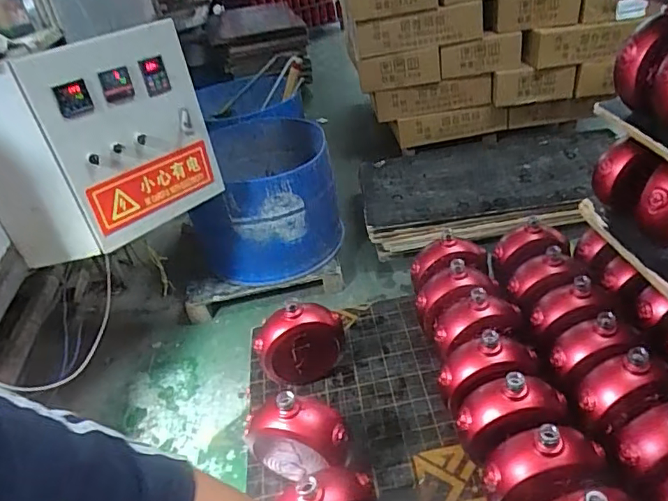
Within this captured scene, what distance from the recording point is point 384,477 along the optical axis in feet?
2.326

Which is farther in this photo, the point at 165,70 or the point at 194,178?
the point at 194,178

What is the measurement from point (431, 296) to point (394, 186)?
137.0 centimetres

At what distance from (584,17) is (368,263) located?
1485 mm

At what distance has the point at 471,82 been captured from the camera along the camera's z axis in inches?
91.52

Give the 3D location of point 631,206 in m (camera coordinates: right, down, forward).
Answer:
(0.478, -0.070, 0.788)

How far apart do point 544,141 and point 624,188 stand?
1620 mm

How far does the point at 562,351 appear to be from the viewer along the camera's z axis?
2.261ft

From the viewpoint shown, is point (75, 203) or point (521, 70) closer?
point (75, 203)

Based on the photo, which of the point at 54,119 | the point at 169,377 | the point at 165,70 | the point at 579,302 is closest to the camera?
the point at 579,302

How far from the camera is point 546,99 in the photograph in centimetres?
241.7

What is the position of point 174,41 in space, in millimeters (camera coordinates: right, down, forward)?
(-389, -516, 1303)

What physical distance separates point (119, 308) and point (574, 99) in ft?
7.485

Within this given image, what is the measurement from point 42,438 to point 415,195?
1.881 metres

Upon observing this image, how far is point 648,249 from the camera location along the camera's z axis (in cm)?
78.3

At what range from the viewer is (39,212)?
1.262 metres

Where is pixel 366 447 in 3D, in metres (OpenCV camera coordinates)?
(0.049, 0.289, 0.751)

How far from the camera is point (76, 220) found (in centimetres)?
129.8

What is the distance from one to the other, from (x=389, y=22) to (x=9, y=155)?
144.5cm

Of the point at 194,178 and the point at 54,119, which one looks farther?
the point at 194,178

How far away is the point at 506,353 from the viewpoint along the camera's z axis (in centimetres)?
68.5

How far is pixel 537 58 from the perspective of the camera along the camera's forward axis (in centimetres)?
231.2

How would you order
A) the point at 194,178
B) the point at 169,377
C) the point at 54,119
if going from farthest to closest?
the point at 169,377 > the point at 194,178 > the point at 54,119
